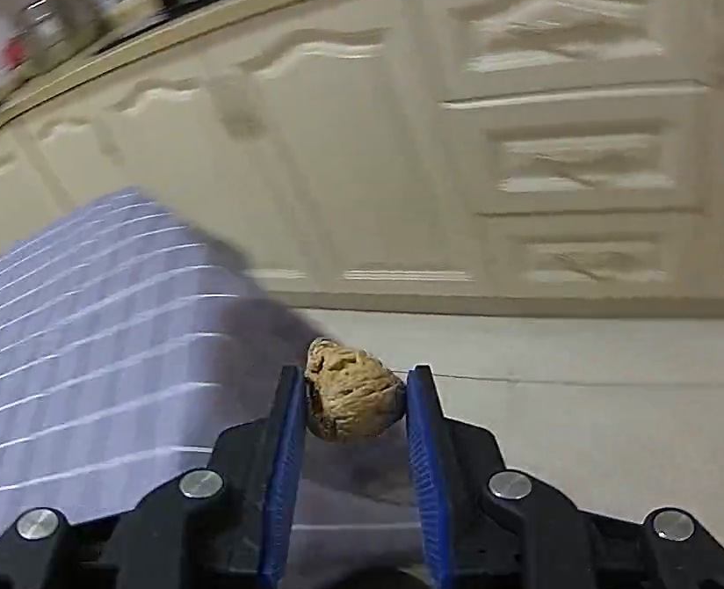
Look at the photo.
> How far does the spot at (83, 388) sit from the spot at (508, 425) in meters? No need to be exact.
0.83 m
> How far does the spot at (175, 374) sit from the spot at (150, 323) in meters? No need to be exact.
0.06 m
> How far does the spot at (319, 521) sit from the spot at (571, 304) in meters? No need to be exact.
0.89 m
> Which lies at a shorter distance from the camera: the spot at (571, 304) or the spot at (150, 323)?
the spot at (150, 323)
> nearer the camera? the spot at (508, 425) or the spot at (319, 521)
the spot at (319, 521)
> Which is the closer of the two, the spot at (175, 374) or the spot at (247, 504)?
the spot at (247, 504)
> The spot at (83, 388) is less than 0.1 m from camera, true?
no
